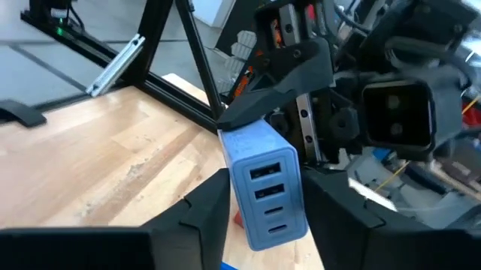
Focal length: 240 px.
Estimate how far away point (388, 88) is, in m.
0.167
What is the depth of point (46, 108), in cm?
34.1
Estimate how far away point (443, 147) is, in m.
0.162
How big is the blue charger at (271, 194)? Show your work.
Actual size ≈ 6.0 cm
Edges: (251, 123), (285, 242)
Apparent size = √((285 − 251)² + (242 − 123)²) = 124 px
